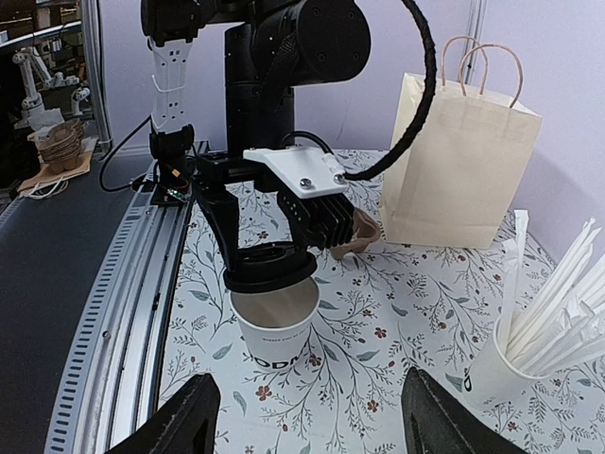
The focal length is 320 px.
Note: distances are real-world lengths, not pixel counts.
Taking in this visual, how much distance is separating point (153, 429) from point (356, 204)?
59.8 centimetres

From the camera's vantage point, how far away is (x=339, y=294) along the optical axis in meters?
0.449

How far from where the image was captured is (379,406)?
1.035 ft

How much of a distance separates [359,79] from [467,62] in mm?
334

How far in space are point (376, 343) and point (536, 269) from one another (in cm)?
38.1

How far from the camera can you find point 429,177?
0.461 meters

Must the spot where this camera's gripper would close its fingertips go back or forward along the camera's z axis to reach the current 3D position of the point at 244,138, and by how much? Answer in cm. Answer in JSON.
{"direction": "forward", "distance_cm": 14.0}

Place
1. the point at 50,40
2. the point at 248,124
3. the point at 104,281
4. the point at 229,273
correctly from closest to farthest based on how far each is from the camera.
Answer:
the point at 248,124 < the point at 229,273 < the point at 104,281 < the point at 50,40

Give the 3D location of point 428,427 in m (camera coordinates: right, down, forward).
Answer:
(0.034, 0.055, 0.071)

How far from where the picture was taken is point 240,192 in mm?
647

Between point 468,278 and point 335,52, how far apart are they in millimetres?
448

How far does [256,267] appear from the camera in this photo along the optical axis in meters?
0.264

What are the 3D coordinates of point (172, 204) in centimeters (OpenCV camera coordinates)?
(-25.7, -3.9, 59.5)

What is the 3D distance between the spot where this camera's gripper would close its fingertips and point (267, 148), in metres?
0.182

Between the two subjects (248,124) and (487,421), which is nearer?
(248,124)

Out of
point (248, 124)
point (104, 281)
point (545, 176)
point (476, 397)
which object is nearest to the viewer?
point (248, 124)

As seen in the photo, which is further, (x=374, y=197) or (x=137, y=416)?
(x=374, y=197)

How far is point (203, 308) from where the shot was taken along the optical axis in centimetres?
41.2

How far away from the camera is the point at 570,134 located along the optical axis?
480 mm

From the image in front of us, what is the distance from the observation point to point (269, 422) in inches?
11.67

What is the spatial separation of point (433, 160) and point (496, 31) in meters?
0.558

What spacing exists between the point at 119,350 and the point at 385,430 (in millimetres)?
331

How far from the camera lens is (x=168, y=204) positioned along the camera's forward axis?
1.947 feet

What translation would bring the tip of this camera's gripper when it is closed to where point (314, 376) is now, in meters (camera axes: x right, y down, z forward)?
(0.011, 0.123, 0.251)

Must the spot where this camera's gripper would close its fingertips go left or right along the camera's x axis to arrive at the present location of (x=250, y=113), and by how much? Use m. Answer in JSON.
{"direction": "left", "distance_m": 0.041}

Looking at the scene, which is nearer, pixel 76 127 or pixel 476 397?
pixel 476 397

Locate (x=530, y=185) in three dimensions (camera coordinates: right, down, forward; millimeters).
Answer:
(520, -89, 610)
